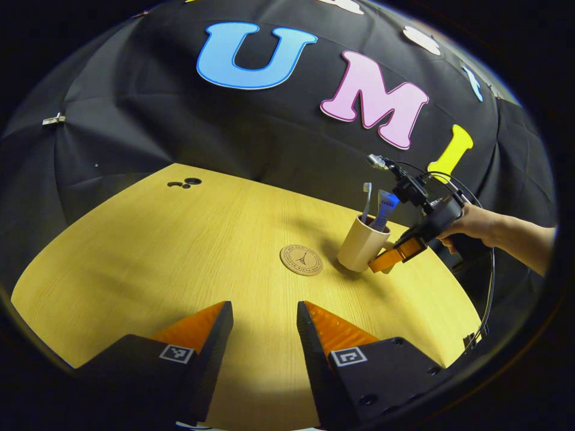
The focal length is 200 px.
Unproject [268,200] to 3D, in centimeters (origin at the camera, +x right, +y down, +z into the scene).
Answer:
(-5.5, -5.2, 56.4)

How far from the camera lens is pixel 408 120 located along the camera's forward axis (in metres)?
0.486

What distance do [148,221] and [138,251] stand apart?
0.092 m

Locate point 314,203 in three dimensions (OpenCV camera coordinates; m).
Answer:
(0.095, -0.048, 0.661)

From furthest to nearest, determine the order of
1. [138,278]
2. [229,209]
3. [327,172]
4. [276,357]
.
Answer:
1. [327,172]
2. [229,209]
3. [138,278]
4. [276,357]

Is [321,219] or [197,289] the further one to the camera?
[321,219]

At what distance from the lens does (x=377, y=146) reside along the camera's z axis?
558 millimetres

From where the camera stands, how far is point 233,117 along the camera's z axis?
491 millimetres

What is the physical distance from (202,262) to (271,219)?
0.749 feet

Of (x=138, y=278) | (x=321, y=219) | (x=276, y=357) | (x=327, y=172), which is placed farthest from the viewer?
(x=327, y=172)

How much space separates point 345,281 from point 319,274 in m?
0.057

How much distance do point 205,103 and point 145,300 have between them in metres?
0.579

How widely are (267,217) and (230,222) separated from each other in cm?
10.4

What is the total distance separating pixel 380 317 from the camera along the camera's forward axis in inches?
10.78

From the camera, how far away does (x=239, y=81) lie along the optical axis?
403 millimetres

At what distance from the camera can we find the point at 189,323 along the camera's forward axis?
9.6cm

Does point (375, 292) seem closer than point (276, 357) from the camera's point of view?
No

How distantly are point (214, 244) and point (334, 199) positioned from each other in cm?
50.7

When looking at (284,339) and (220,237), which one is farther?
(220,237)

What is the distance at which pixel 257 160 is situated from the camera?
60.9 centimetres

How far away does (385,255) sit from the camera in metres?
0.310

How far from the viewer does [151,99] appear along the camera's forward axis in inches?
14.74

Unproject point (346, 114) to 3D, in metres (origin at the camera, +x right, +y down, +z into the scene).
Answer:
(0.188, -0.351, 0.492)
